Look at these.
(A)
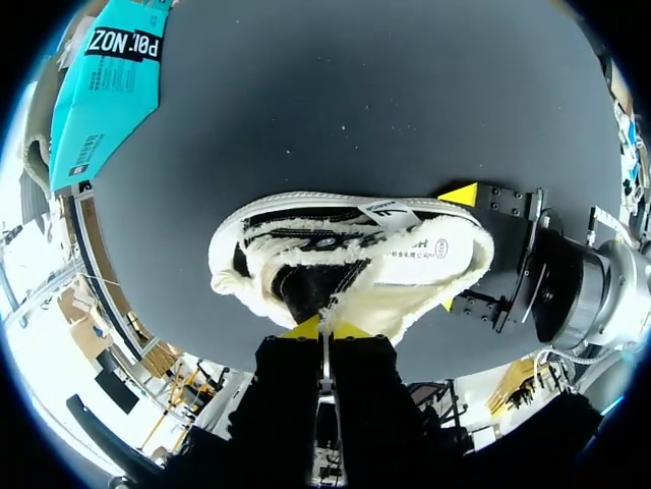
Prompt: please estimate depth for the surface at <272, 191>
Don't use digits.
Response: Twenty centimetres

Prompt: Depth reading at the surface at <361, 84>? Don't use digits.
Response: Fifteen centimetres

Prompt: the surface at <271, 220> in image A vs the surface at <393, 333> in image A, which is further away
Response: The surface at <271, 220> in image A

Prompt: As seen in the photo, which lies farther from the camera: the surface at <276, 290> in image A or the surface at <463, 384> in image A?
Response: The surface at <463, 384> in image A

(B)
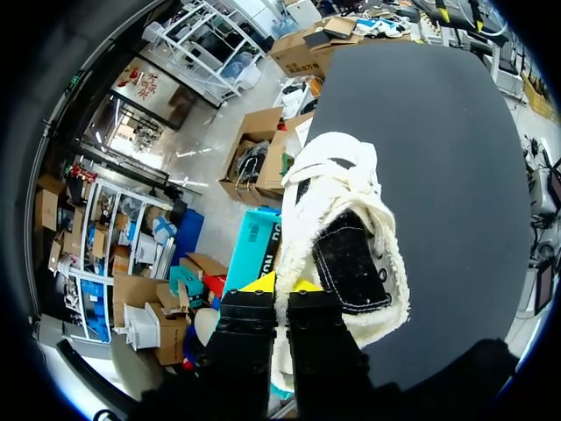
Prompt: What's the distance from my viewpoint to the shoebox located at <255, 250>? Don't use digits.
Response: Forty centimetres

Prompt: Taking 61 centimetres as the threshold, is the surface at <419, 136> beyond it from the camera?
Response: No

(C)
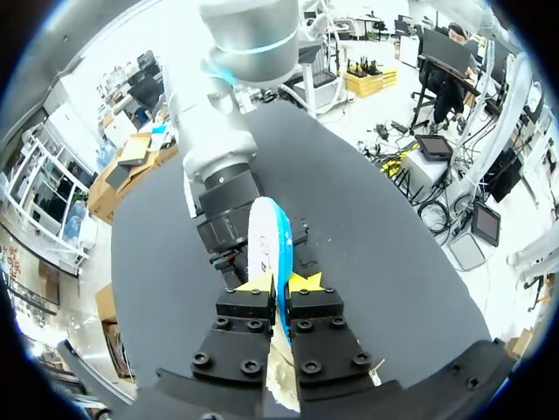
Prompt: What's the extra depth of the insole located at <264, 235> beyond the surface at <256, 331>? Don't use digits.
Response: Seven centimetres

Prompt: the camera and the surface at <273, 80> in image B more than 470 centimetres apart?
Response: No

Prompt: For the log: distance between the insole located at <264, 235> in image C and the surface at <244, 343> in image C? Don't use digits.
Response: Eight centimetres

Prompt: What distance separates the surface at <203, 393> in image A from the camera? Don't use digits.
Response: One hundred forty-nine centimetres

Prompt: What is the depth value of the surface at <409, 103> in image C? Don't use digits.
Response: One hundred fifty-four centimetres

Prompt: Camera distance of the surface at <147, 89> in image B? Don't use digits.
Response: One hundred eighty-four centimetres

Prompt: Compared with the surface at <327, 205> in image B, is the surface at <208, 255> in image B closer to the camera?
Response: No

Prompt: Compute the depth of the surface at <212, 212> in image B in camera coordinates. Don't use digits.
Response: Two hundred centimetres

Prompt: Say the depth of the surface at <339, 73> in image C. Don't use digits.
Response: One hundred sixty-eight centimetres

